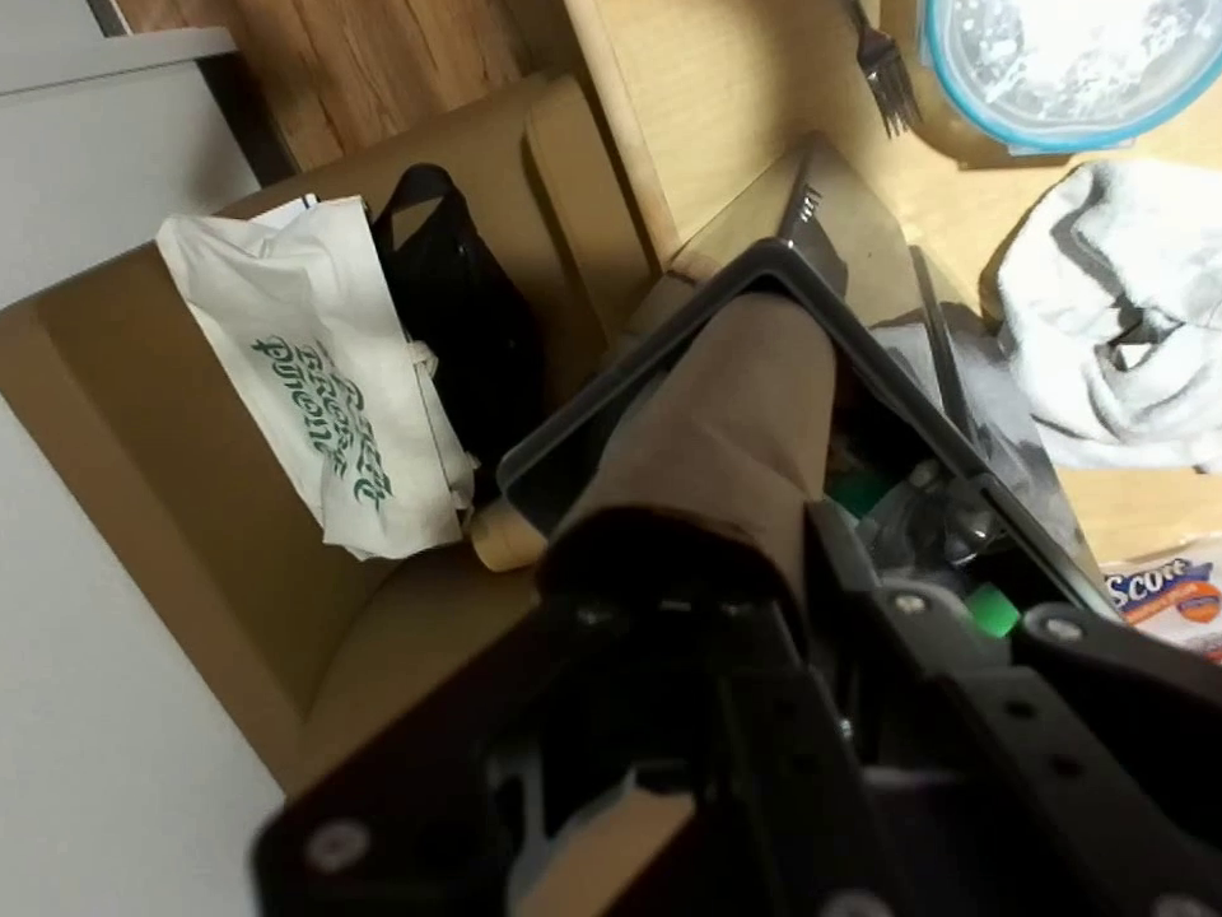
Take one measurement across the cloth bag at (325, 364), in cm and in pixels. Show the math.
Physical span ≈ 39.8 cm
Edges: (260, 224), (413, 553)
Span in the image = √((413 − 260)² + (553 − 224)²) = 363 px
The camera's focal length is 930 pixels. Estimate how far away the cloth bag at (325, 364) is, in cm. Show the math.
Depth = focal length × physical span ÷ span in the image = 930 × 39.8 ÷ 363 = 102.0 cm
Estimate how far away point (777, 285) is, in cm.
29.7
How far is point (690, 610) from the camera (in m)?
0.13
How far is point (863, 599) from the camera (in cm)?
13.3
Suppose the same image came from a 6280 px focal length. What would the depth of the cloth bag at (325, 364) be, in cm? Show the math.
Depth = focal length × physical span ÷ span in the image = 6280 × 39.8 ÷ 363 = 688.6 cm
